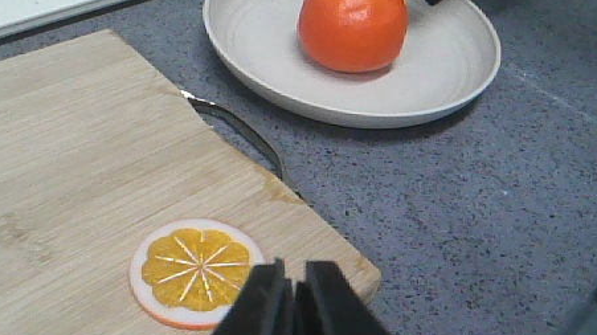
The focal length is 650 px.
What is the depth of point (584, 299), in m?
0.319
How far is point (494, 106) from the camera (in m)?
0.431
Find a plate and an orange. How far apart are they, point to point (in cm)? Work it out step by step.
Plate: at (446, 64), depth ≈ 45.9 cm
Orange: at (352, 17), depth ≈ 40.0 cm
Difference across the image ≈ 7.5 cm
Depth difference = 45.9 - 40.0 = 5.9 cm
Distance = √(difference across the image² + depth difference²) = √(7.5² + 5.9²) = 9.5 cm
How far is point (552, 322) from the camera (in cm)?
30.8
